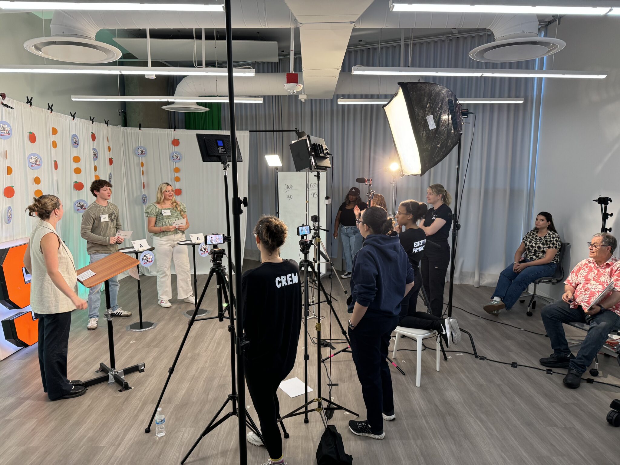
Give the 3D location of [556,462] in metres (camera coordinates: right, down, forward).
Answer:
(1.34, 1.25, 2.13)

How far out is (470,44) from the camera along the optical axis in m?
5.37

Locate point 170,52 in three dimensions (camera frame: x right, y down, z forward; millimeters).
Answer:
(-2047, -2639, 5730)

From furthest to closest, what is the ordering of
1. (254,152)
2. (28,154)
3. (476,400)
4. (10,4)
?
(254,152)
(28,154)
(476,400)
(10,4)

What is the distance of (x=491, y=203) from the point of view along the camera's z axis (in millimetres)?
5582

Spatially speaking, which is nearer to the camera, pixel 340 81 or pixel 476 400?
pixel 476 400

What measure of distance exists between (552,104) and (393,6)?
3728 millimetres

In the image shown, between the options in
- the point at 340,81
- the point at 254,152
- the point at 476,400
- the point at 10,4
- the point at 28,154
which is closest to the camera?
the point at 10,4

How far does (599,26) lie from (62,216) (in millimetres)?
6269

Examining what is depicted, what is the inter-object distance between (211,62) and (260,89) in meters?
1.80

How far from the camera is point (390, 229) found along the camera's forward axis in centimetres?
222

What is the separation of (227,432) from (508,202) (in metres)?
4.79

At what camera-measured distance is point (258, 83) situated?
541 centimetres

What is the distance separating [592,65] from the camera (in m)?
4.19

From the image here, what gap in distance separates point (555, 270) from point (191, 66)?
625 centimetres

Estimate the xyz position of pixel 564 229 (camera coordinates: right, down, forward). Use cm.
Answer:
(304, -4, 466)

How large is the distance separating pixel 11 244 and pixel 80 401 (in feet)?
5.46

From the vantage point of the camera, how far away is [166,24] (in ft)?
11.5

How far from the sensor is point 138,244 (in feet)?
12.5

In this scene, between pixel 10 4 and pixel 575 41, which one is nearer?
pixel 10 4

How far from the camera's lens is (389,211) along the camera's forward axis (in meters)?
6.25

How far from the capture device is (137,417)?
252 cm
